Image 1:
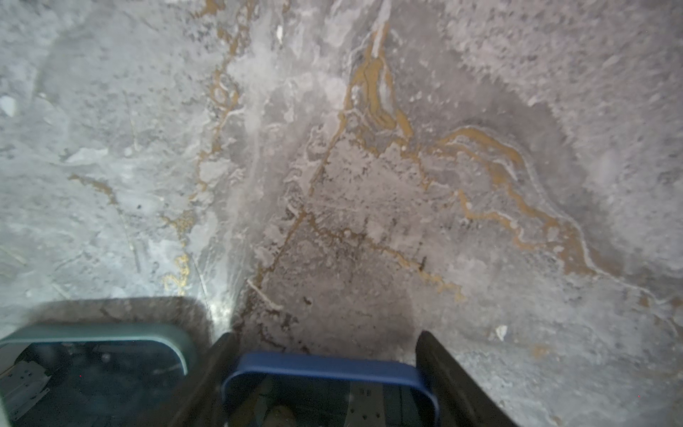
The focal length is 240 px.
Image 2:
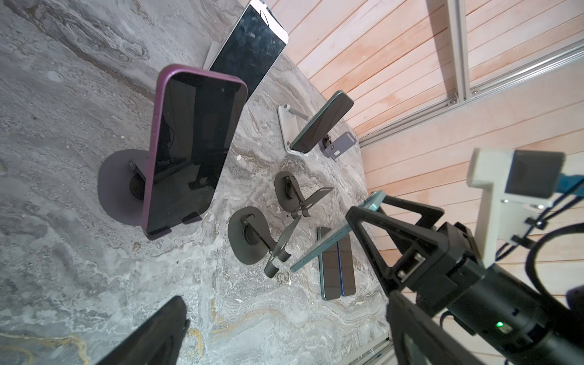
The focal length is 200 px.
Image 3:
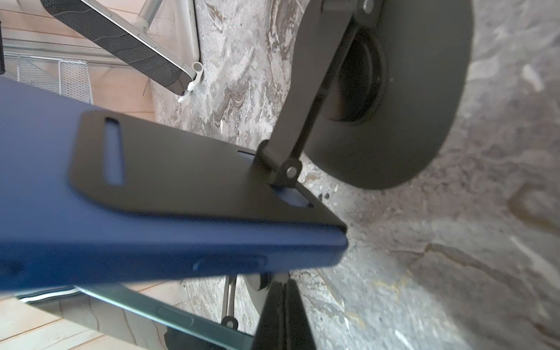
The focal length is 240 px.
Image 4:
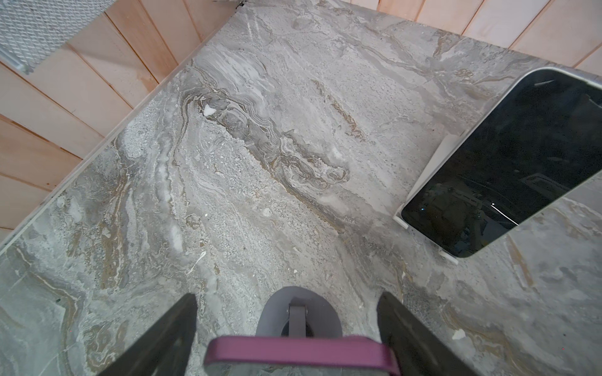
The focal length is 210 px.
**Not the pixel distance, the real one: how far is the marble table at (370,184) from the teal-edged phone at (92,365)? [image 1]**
11.8 cm

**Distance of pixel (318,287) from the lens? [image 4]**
22.1 cm

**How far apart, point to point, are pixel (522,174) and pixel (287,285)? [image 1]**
9.8 cm

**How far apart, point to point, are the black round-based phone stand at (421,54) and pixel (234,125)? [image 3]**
15.7 cm

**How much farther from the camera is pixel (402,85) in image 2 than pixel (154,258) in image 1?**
61.6 cm

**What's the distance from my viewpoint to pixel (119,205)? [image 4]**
28.1 cm

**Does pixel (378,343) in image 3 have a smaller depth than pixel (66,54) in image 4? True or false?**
true

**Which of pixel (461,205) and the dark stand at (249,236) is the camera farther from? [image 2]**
pixel (461,205)

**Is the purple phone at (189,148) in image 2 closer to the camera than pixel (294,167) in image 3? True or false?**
false

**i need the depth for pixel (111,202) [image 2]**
20.7 cm

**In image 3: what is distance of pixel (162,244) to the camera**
4.4 cm

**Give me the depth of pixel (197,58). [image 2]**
34.0 cm

